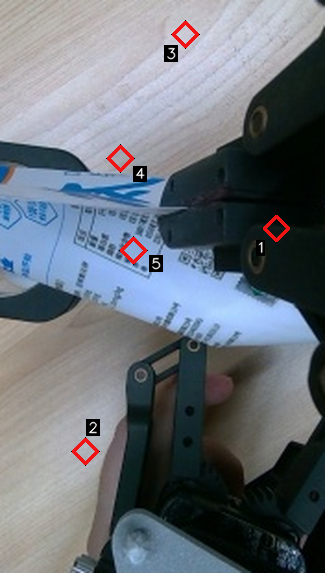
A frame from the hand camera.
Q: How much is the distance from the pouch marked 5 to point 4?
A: Roughly 0.138 m in a straight line.
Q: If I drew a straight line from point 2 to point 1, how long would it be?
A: I get 0.232 m.
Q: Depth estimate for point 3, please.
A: About 0.234 m from the camera.
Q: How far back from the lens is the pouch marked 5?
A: Its depth is about 0.124 m.
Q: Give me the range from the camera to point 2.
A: 0.259 m.
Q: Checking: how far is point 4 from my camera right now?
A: Its depth is about 0.243 m.
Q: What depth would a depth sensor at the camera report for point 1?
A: Roughly 0.066 m.
